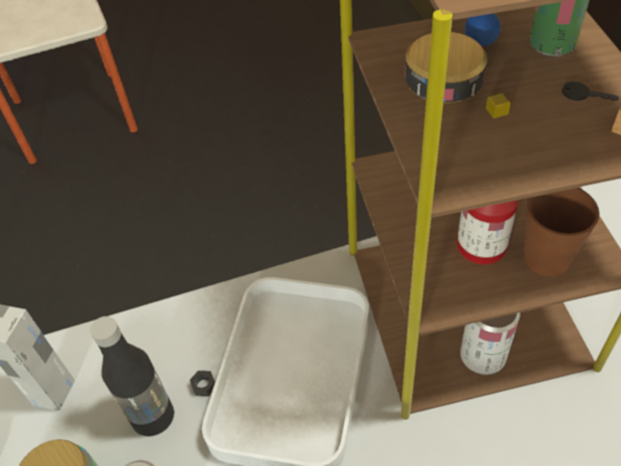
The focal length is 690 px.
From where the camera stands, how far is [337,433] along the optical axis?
3.062 feet

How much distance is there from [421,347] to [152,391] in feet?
1.260

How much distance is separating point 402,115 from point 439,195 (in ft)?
0.385

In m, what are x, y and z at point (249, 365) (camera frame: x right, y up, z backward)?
(-0.087, -0.192, -1.009)

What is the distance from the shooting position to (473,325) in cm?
89.7

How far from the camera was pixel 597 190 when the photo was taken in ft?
3.879

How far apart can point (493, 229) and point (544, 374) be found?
29.6cm

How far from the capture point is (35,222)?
241.3 cm

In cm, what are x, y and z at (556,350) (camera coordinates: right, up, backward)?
(35.8, -17.1, -98.6)

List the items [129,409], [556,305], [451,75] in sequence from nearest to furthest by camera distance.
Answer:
[451,75]
[129,409]
[556,305]

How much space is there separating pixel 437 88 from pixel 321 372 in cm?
58.3

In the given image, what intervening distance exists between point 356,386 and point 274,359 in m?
0.129

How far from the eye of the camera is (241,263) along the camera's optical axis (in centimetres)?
224.2

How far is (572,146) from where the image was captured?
667 millimetres

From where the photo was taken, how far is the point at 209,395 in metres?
0.985

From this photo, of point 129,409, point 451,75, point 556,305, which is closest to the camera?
point 451,75

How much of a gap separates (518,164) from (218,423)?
55.1 centimetres

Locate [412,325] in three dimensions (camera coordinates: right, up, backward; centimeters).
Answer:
(11.3, -10.2, -75.6)

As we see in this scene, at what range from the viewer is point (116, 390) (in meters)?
0.850

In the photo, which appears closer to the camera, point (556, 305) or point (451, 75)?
point (451, 75)

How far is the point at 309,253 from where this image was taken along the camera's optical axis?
2.248m
